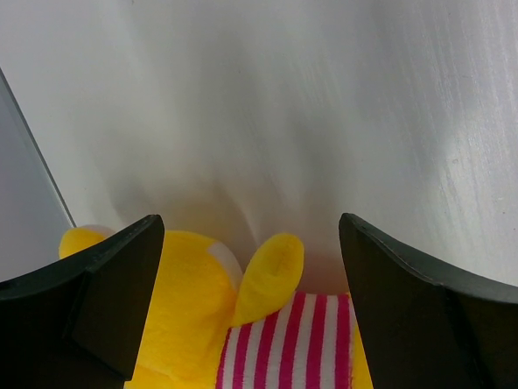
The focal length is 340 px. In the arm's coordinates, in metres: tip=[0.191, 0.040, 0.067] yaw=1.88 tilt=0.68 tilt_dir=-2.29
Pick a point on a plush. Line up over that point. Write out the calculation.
Plush: pixel (224, 328)
Spot straight below the gripper: (287, 186)
Offset right in the picture ≈ -0.013 m
Offset up in the picture ≈ -0.057 m
Picture right, in the arm's axes = (cos(yaw), sin(yaw)) = (cos(1.88), sin(1.88)) = (-0.304, 0.953)
Picture up, in the arm's axes = (-sin(yaw), cos(yaw)) = (-0.953, -0.304)
Move = offset right × picture right + offset up × picture up = -0.013 × (-0.304, 0.953) + (-0.057) × (-0.953, -0.304) = (0.058, 0.005) m
New position = tip + move = (0.191, 0.040) + (0.058, 0.005) = (0.249, 0.045) m
Length of the move = √(0.058² + 0.005²) = 0.058 m
Lined up to begin with (within 0.02 m)? 0.058 ≥ 0.02, so no
